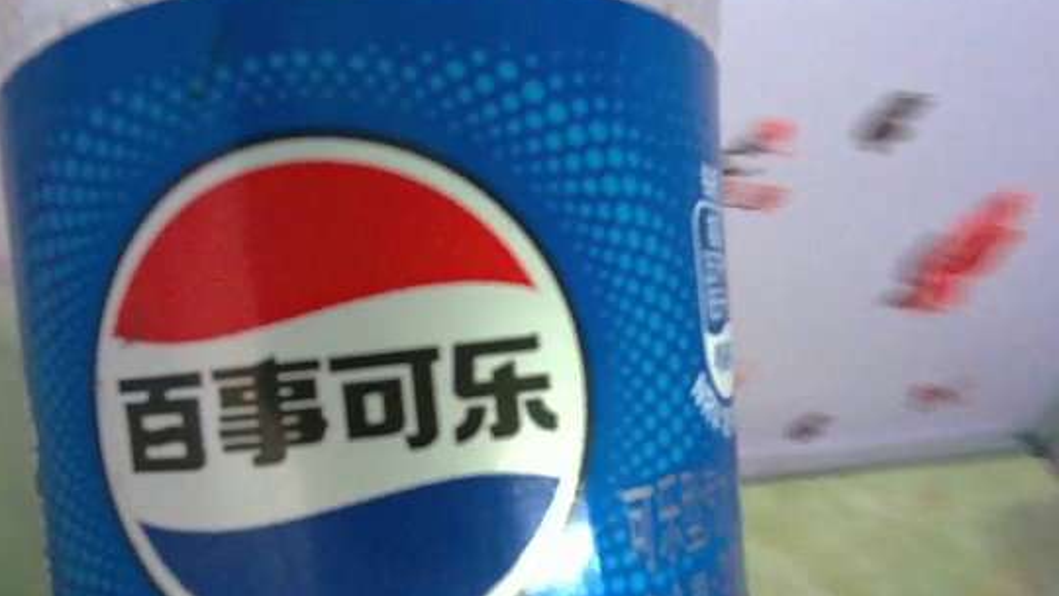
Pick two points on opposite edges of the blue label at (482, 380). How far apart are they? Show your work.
Actual size ≈ 5.7 cm
Opposite edges: (37, 412), (727, 363)
Size in the image = √((727 − 37)² + (412 − 363)²) = 692 px
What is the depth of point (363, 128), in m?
0.051
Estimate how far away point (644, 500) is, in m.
0.058
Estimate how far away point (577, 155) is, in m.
0.055
